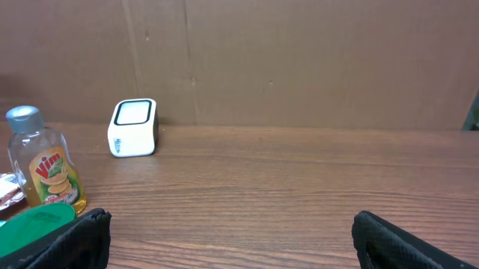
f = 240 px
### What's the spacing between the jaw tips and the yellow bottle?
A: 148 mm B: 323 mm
B: 323 mm

